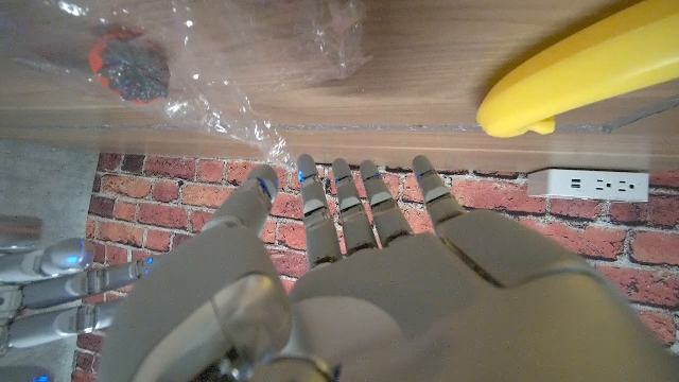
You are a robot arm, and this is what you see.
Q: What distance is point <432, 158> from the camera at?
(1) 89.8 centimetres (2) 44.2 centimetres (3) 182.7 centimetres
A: 2
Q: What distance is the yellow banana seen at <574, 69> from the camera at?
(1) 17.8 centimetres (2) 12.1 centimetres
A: 2
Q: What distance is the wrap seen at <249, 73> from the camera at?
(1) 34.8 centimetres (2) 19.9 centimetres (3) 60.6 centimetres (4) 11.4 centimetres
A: 2
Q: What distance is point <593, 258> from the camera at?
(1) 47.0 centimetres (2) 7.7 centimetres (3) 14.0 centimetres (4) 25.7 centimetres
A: 1
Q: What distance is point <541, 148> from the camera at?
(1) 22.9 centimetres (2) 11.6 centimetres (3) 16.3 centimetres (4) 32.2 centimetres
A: 4
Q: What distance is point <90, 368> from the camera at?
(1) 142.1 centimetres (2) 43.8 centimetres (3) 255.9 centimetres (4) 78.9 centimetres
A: 4
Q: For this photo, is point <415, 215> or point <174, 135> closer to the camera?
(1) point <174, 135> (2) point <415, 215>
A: 1
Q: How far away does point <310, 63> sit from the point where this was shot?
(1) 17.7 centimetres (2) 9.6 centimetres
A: 1
